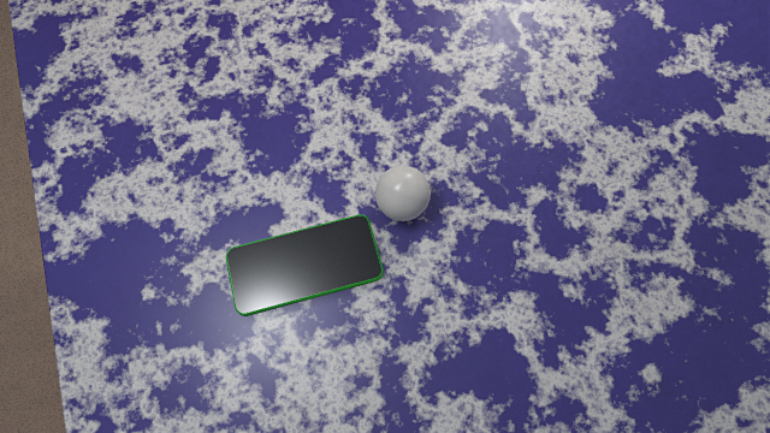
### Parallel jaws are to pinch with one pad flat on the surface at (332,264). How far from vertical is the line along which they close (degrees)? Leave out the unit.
0

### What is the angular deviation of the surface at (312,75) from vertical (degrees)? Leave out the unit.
90

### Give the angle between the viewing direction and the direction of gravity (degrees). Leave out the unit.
21

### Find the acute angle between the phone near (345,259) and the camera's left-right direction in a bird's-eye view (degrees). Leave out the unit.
16

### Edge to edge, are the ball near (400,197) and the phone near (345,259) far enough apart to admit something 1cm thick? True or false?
True

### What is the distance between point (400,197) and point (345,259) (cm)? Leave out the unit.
8

